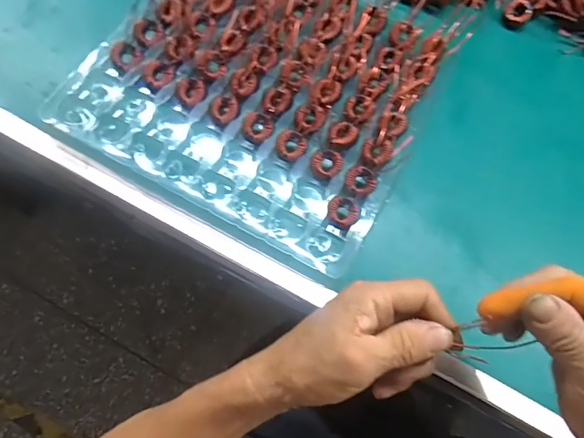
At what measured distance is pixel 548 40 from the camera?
0.447m

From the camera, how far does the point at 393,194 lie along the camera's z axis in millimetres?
358

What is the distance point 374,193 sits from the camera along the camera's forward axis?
1.131ft

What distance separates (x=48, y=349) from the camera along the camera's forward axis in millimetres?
939

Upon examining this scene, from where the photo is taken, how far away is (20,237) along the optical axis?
1.060 m

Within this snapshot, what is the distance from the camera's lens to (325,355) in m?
0.221

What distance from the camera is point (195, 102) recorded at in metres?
0.370

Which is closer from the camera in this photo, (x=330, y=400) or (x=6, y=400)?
(x=330, y=400)

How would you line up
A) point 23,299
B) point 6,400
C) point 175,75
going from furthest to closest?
point 23,299
point 6,400
point 175,75

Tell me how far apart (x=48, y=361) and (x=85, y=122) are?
798 millimetres

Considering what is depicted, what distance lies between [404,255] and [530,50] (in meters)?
0.282

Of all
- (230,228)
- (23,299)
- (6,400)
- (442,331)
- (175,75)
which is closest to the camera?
(442,331)

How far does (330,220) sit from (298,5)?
229 mm

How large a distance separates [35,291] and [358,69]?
38.67 inches

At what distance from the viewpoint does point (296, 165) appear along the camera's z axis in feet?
1.158

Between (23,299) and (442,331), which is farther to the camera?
(23,299)

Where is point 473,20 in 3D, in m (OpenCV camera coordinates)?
(0.178, -0.192, 0.405)

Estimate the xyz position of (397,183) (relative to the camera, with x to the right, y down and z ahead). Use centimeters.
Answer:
(9.5, -3.1, 36.2)

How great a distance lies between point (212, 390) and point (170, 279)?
819mm

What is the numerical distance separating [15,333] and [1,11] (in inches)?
31.58

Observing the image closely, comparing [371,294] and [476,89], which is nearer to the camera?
[371,294]

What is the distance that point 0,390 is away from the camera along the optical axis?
0.896 metres

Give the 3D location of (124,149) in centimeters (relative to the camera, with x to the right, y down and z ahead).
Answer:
(-14.2, -5.8, 35.5)
